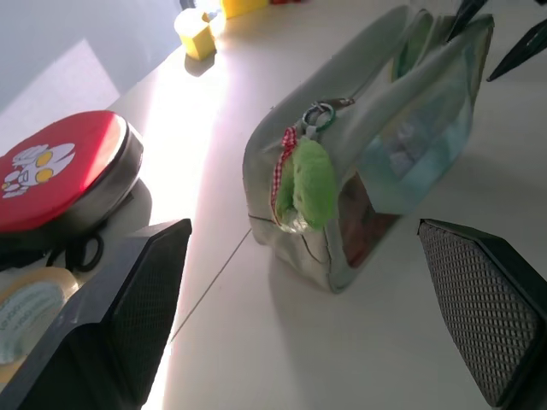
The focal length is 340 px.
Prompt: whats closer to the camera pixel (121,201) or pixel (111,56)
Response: Pixel (121,201).

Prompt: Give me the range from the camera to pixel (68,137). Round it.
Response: 43 cm.

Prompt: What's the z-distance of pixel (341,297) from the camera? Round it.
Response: 29 cm.

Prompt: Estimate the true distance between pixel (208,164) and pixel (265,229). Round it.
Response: 21 cm.

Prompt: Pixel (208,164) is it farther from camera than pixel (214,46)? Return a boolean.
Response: False

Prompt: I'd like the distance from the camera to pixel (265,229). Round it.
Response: 27 cm.

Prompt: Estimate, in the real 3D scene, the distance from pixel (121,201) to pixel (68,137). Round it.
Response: 12 cm.

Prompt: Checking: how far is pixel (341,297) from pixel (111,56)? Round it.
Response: 84 cm.

